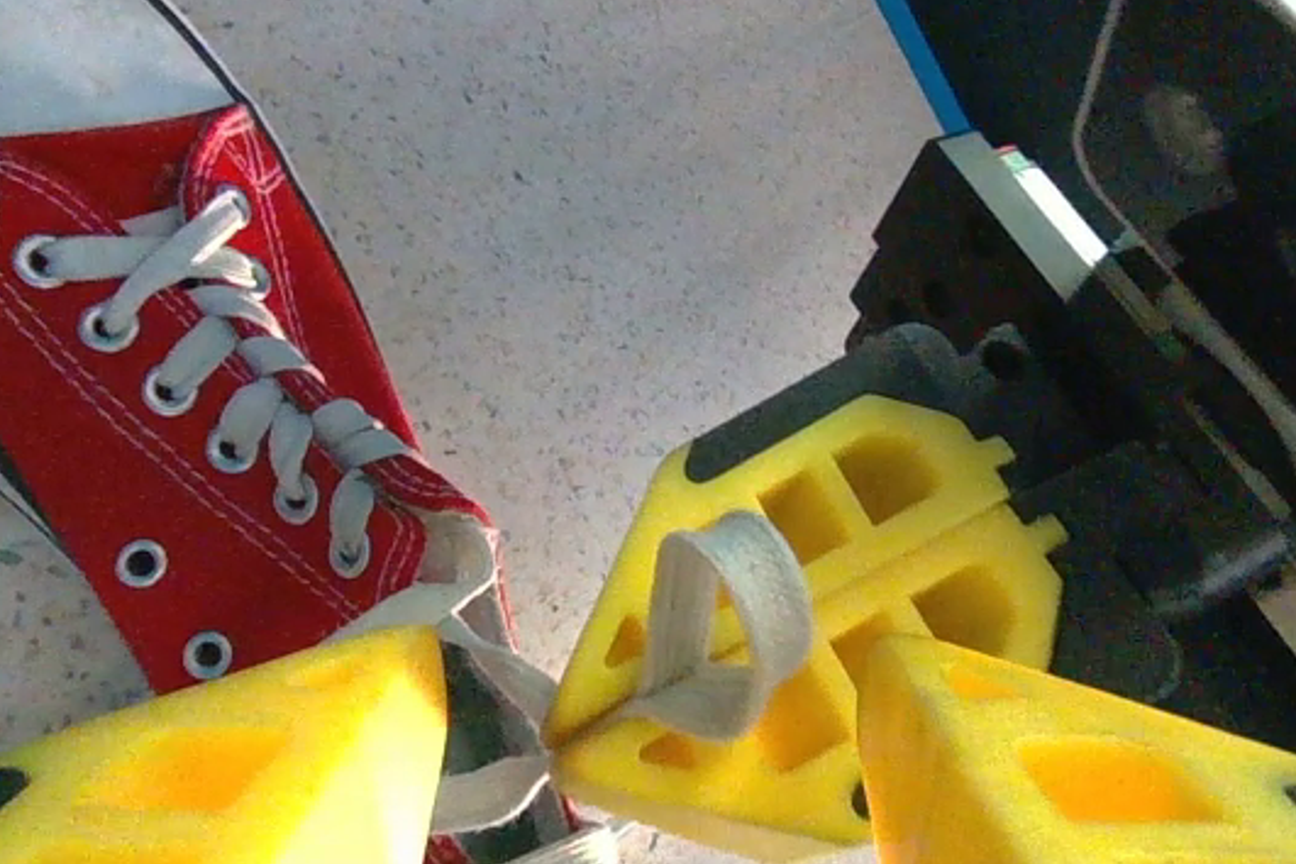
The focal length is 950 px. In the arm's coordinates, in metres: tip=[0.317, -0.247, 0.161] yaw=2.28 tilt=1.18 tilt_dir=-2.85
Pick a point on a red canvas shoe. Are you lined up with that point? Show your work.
Red canvas shoe: pixel (103, 286)
Spot straight below the gripper: (123, 780)
Error right in the image ≈ -0.040 m
Error up in the image ≈ 0.078 m
Image right, in the arm's axes = (cos(yaw), sin(yaw)) = (cos(2.28), sin(2.28)) = (-0.651, 0.759)
Image up, in the arm's axes = (-sin(yaw), cos(yaw)) = (-0.759, -0.651)
Move = error right × image right + error up × image up = -0.040 × (-0.651, 0.759) + 0.078 × (-0.759, -0.651) = (-0.033, -0.081) m
Target = tip + move = (0.317, -0.247) + (-0.033, -0.081) = (0.284, -0.328) m
Distance to move = √((-0.033)² + (-0.081)²) = 0.087 m
Lined up (within 0.02 m)? 0.087 ≥ 0.02, so no
